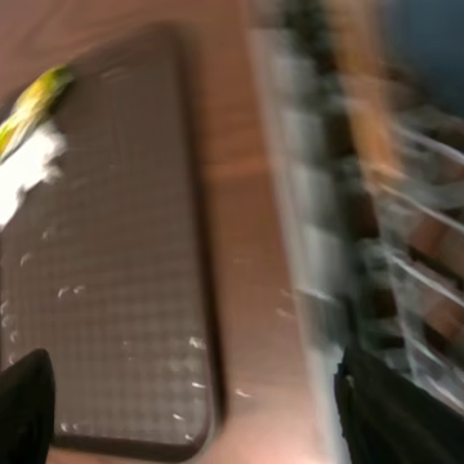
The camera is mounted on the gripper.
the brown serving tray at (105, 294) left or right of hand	left
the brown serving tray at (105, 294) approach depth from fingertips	11.1 inches
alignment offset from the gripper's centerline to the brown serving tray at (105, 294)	left 3.4 inches / down 6.4 inches
